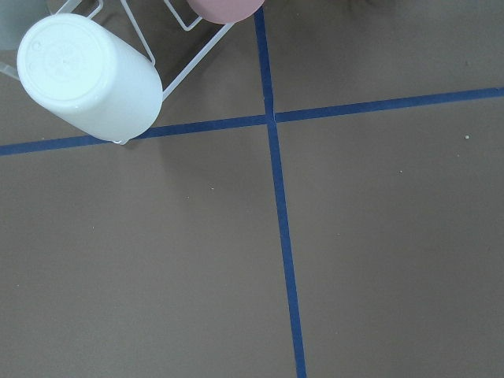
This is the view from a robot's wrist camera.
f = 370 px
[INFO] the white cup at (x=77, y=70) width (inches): 2.3
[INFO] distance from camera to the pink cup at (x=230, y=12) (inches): 11.8
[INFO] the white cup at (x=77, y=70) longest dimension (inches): 3.9
